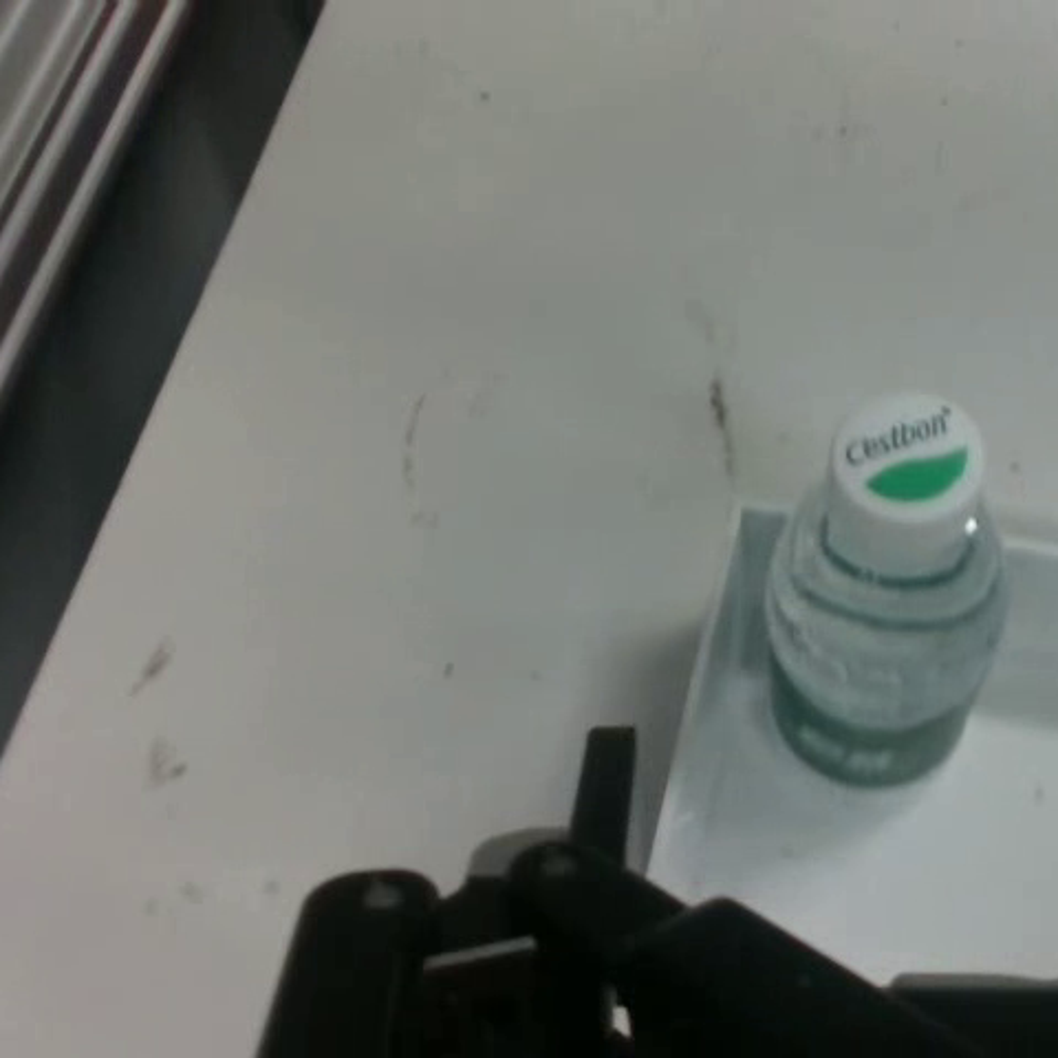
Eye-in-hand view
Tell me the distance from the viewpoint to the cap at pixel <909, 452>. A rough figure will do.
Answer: ~31 centimeters.
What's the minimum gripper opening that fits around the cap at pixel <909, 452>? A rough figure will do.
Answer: ~3 centimeters.
